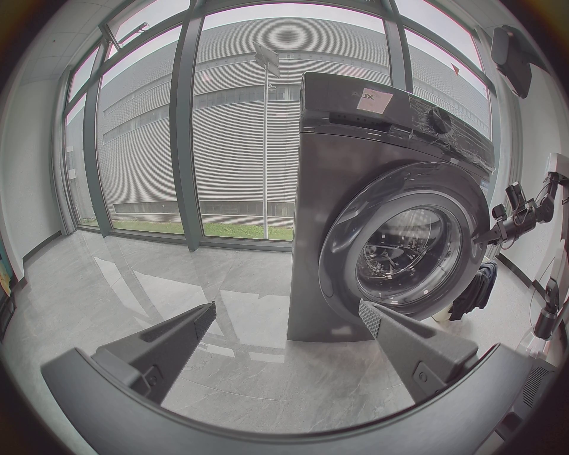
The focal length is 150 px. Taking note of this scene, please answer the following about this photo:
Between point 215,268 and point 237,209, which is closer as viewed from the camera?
point 215,268

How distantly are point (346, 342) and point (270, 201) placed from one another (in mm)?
948

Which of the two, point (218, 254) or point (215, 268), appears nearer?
point (215, 268)

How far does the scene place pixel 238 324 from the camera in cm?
61.0

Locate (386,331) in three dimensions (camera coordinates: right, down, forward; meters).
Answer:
(0.055, 0.055, 0.063)

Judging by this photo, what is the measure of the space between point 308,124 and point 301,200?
0.475ft

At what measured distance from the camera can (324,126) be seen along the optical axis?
0.24 meters

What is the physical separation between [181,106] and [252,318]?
1336 millimetres

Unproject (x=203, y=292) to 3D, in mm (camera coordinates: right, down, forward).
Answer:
(-451, 365, 763)

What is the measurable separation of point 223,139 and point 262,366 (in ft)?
4.11

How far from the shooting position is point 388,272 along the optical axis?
43.4 cm

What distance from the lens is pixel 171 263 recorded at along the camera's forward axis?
3.163 ft

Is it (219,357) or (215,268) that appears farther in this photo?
(215,268)

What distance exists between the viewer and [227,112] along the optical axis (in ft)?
2.76

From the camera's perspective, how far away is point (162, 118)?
82.6 centimetres

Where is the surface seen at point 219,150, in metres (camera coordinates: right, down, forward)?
(-0.446, -0.531, 0.952)

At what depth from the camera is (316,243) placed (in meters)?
0.34

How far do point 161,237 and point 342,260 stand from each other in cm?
155.5

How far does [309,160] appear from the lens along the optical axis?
268 millimetres

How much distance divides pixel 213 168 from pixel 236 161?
184 millimetres

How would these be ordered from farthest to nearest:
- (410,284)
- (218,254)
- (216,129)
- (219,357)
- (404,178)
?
(218,254) → (216,129) → (219,357) → (410,284) → (404,178)

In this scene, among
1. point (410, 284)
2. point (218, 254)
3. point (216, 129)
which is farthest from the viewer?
point (218, 254)

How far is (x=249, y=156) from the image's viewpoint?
0.96 metres
